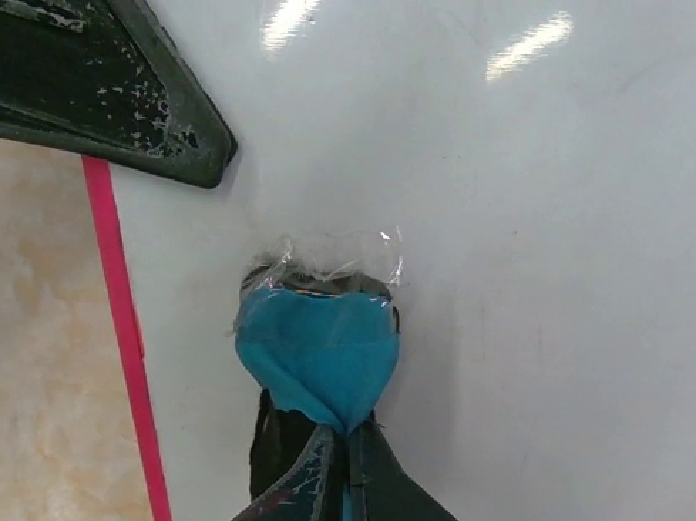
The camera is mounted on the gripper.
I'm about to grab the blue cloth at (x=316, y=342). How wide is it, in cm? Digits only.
3.3
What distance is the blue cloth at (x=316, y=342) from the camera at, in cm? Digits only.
12.8
